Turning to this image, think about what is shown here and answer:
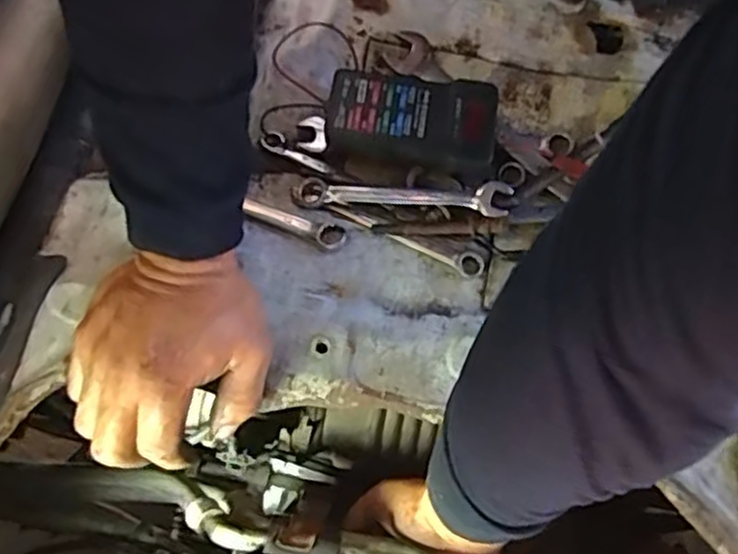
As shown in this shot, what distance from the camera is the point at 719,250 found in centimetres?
17.6

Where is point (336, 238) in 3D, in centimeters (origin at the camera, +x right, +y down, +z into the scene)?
(-2.2, -2.7, 48.9)

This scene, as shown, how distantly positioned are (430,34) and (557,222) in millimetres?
341

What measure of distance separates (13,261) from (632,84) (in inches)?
17.89

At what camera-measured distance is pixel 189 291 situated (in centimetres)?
41.6

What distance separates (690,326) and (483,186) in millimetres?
304

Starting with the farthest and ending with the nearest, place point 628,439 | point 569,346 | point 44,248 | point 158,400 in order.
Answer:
1. point 44,248
2. point 158,400
3. point 628,439
4. point 569,346

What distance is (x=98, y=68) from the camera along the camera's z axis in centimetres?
34.1

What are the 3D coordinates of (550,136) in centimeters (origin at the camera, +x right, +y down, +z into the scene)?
(13.7, -10.5, 51.4)

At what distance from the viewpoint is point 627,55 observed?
0.525 m

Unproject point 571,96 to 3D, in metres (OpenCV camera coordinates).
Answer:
(0.157, -0.140, 0.528)

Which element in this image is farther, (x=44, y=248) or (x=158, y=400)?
(x=44, y=248)

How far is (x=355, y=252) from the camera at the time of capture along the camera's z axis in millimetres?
491

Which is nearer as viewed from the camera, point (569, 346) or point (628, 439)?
point (569, 346)

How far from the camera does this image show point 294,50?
521 millimetres

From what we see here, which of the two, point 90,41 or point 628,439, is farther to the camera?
point 90,41

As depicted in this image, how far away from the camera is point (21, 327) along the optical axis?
458 millimetres

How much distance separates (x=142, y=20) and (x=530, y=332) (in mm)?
229

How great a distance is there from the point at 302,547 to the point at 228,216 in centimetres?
21.1

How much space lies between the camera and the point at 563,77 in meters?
0.531

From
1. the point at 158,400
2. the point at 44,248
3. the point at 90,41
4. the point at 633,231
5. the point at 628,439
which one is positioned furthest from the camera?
the point at 44,248

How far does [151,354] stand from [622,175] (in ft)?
0.932

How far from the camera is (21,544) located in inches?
31.59
